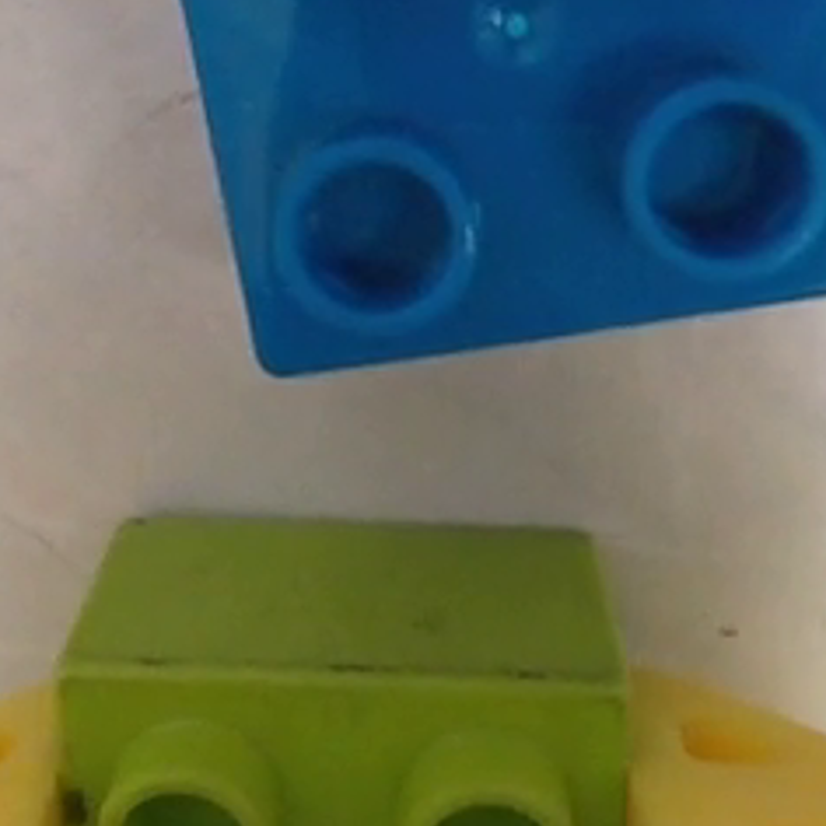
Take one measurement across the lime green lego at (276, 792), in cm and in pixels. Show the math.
True size ≈ 3.1 cm
Endpoints: (61, 792), (624, 792)
Size in pixels = 624 - 61 = 563 px
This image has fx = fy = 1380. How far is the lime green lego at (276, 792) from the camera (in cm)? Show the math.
Depth = focal length · true size / size in pixels = 1380 · 3.1 / 563 = 7.6 cm
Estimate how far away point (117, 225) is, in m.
0.089
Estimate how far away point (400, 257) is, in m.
0.067
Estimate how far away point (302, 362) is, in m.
0.068
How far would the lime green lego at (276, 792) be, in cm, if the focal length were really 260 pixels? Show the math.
Depth = focal length · true size / size in pixels = 260 · 3.1 / 563 = 1.4 cm
